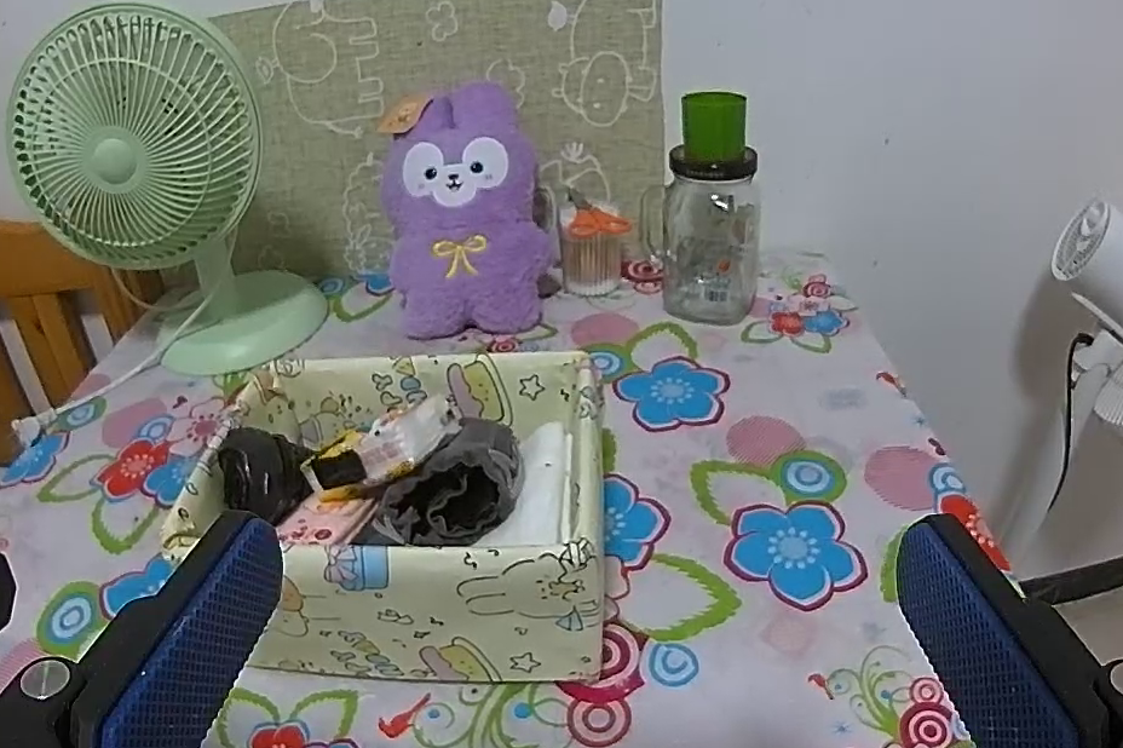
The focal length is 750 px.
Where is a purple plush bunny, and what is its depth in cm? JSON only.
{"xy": [462, 216], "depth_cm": 60.3}
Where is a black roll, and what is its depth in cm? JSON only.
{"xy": [254, 464], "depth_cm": 33.1}
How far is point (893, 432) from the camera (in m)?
0.481
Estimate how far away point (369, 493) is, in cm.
36.5
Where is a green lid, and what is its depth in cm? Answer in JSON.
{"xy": [714, 127], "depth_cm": 55.9}
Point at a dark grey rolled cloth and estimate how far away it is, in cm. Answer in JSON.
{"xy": [453, 488], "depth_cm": 36.1}
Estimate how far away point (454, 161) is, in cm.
61.6
